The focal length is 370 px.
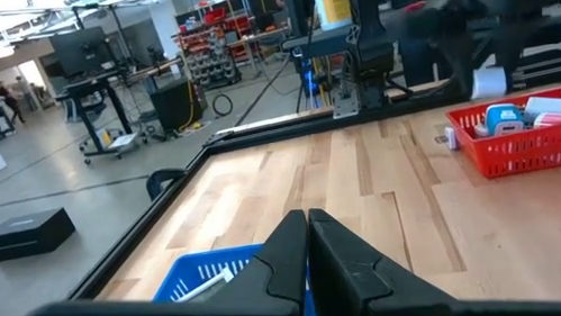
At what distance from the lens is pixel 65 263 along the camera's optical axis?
225.7 cm

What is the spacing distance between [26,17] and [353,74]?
541.6 cm

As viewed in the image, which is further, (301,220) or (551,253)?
(551,253)

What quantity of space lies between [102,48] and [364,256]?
427.6cm

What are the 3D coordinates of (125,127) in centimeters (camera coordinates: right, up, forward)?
(-187.1, 36.6, 434.1)

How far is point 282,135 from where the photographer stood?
75.7 cm

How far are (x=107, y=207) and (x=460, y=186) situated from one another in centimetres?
300.8

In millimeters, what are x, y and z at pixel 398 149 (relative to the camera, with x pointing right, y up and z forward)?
(184, 14, 571)

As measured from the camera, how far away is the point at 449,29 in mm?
378

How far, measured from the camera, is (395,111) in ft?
2.29

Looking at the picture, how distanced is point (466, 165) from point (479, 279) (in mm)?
203

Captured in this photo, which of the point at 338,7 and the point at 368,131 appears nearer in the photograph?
the point at 368,131

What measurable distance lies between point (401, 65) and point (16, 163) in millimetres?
5441

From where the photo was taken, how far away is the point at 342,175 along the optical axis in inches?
21.32

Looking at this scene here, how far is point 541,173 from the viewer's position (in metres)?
0.41

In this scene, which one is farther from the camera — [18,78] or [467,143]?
[18,78]

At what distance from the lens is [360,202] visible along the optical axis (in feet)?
1.51

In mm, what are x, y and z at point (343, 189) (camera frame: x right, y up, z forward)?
(87, -43, 505)

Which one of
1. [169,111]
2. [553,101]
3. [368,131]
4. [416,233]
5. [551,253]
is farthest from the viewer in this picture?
[169,111]

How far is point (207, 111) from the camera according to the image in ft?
15.61

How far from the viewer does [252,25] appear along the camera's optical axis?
196.91 inches

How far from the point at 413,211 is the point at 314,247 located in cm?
35.8

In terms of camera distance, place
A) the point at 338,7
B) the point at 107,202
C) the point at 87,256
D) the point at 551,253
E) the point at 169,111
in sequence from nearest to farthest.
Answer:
the point at 551,253 < the point at 338,7 < the point at 87,256 < the point at 107,202 < the point at 169,111
